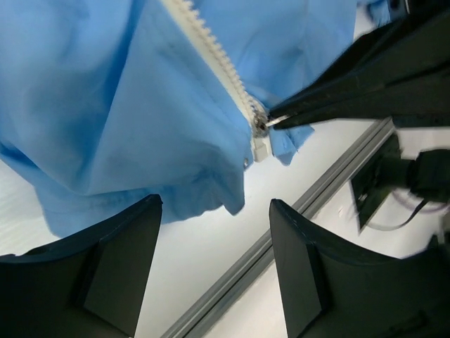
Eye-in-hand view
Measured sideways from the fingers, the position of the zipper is 0.8 cm left.
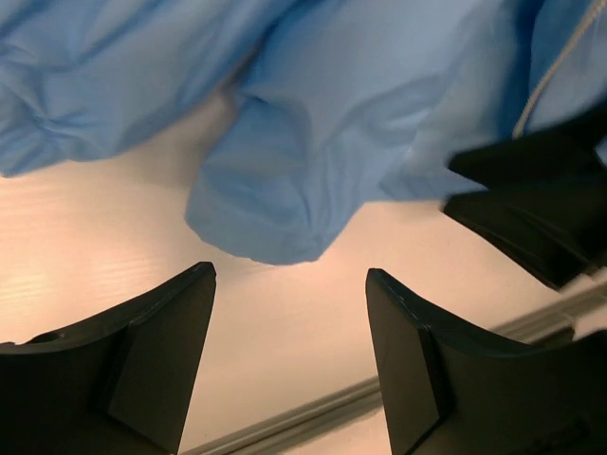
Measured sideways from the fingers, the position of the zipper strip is 20.9 cm right.
